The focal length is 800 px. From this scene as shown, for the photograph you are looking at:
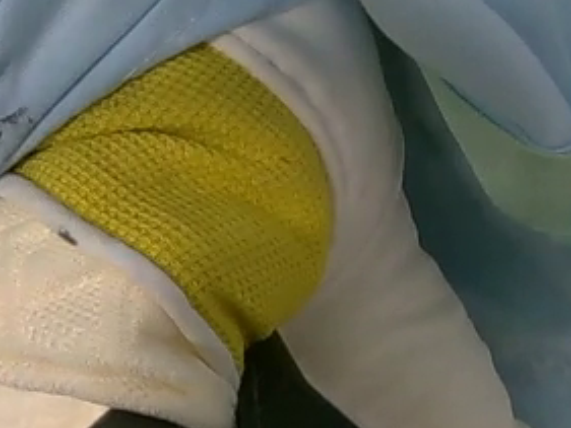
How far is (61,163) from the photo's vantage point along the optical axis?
0.107 metres

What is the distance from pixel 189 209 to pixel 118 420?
0.030 metres

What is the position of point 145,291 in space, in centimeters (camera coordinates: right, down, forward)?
(-1.8, 1.0, 10.1)

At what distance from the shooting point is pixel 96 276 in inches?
4.01

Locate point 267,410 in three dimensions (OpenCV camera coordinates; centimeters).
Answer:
(-0.2, 2.4, 9.6)

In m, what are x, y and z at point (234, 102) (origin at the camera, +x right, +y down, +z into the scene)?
(-0.007, -0.016, 0.115)

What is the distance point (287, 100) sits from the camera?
120 millimetres

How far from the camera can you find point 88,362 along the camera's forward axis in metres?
0.099

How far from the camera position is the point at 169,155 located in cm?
11.0

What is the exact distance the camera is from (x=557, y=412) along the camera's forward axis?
0.212m

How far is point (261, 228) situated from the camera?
4.51 inches

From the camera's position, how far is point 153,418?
94 millimetres

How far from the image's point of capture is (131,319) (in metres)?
0.100
